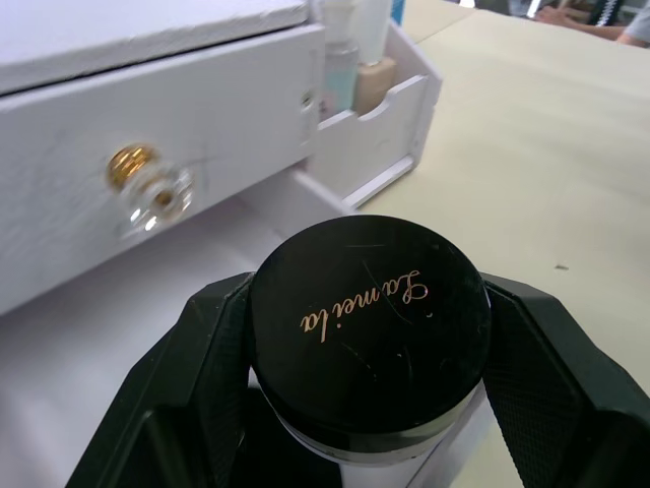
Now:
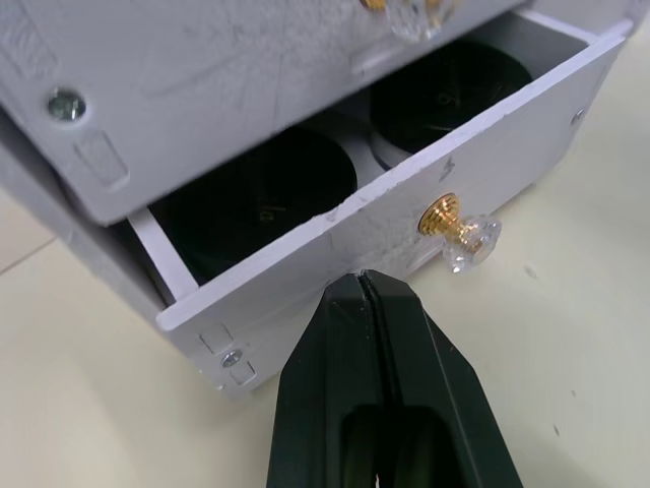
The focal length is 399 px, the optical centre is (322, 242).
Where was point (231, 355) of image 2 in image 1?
out of view
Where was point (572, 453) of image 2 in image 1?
out of view
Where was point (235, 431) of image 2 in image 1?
out of view
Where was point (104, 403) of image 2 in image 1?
out of view
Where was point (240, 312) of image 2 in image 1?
out of view
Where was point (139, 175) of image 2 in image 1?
out of view
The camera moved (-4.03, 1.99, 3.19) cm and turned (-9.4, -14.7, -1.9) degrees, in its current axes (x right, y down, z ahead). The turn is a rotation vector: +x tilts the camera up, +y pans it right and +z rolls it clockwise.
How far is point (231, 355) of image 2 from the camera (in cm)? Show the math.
Same point in image 1: out of view, so can't triangulate
Depth ≈ 9.1 cm
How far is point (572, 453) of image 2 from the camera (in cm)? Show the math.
Same point in image 1: out of view, so can't triangulate
Depth ≈ 10.3 cm
